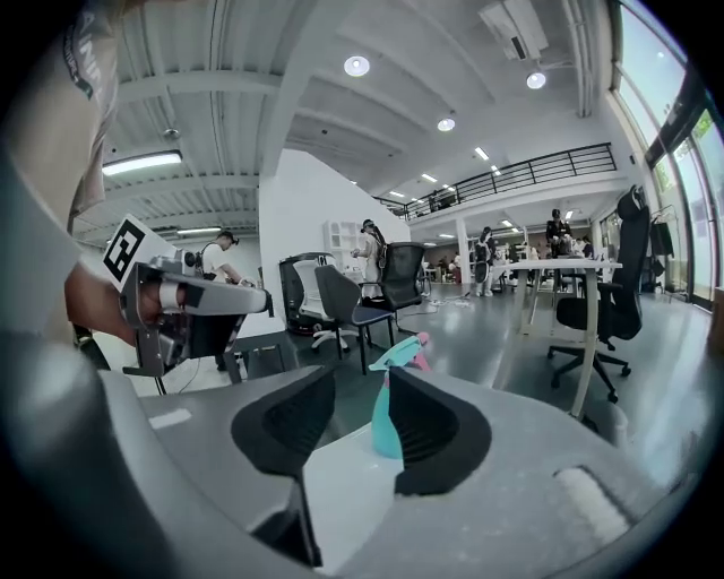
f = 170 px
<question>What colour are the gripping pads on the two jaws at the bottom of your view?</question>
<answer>The gripping pads are black.</answer>
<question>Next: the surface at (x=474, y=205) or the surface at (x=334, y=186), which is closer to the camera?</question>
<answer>The surface at (x=334, y=186).</answer>
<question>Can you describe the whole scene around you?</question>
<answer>I see a large, bright indoor workspace with a white ceiling, several office chairs, tables and tall windows on the right. A few people are standing or working in the background, below and near an upper level with a railing. Close to me are a pair of jaws near a spray bottle, and another gripper-like device with a black-and-white marker on the left.</answer>
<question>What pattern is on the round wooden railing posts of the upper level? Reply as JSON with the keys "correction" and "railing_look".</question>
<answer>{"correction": "The railing does not have round wooden posts; it is a dark railing with thin horizontal bars.", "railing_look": "dark, with horizontal bars"}</answer>
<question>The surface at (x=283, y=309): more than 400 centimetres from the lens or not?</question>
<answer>No.</answer>
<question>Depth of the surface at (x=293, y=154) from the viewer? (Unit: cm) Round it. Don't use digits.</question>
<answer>Two hundred eighty-eight centimetres.</answer>
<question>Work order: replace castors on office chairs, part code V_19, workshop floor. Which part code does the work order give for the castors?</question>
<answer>V_19</answer>
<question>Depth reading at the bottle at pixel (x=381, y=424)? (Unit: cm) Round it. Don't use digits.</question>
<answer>Twenty-three centimetres.</answer>
